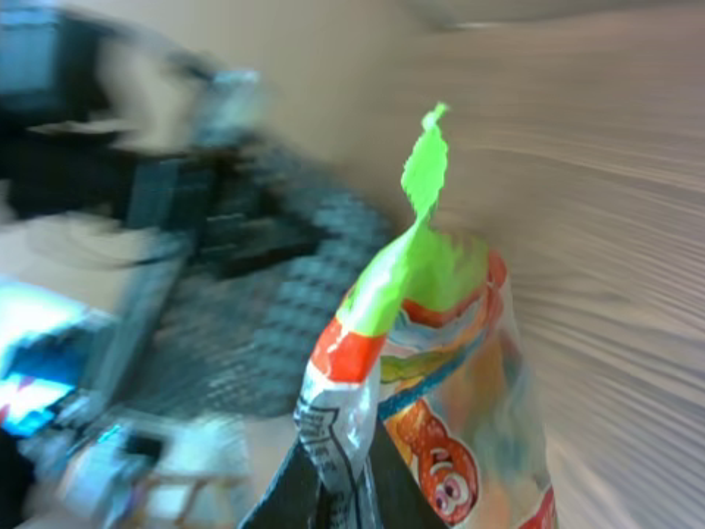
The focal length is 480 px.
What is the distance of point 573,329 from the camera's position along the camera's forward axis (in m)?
0.40

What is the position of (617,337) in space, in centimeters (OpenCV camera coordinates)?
(20.3, 5.6, 36.6)

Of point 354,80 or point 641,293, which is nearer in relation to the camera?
point 641,293

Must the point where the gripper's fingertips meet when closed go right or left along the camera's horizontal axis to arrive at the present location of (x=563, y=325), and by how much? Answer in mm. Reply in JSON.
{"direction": "right", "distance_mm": 181}

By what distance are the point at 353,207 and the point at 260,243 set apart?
30.3cm

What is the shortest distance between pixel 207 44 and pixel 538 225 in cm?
64.0

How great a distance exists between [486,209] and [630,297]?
0.21m

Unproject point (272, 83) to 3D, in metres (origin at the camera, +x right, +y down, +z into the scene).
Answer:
(-0.149, -0.337, 0.878)

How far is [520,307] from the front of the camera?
0.46 meters

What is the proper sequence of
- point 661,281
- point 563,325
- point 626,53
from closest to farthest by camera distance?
point 661,281, point 563,325, point 626,53

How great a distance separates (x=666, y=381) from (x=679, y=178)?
6.32 inches

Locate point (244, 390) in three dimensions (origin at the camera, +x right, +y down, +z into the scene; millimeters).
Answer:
(-148, 172, 650)

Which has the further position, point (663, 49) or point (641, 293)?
point (663, 49)

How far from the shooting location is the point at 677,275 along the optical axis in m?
0.35

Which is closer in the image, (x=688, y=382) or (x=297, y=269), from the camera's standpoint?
(x=688, y=382)

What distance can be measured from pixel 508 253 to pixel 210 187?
317 millimetres

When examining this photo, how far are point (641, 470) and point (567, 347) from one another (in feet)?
0.35

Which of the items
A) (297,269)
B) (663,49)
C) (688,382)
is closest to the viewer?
(688,382)

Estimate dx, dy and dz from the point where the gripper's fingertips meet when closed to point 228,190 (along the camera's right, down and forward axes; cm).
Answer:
(-7.9, -8.3, 21.5)

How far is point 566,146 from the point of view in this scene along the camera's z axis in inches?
19.15

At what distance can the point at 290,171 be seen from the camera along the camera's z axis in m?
0.57

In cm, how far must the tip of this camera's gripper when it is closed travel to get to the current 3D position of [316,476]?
2.8

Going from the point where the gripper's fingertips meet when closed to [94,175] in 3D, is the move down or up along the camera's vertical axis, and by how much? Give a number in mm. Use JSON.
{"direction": "up", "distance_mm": 90}

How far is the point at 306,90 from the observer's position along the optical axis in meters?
0.91

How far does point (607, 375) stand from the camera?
1.185ft

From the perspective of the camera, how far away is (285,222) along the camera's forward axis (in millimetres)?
322

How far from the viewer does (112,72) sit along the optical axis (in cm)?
28.1
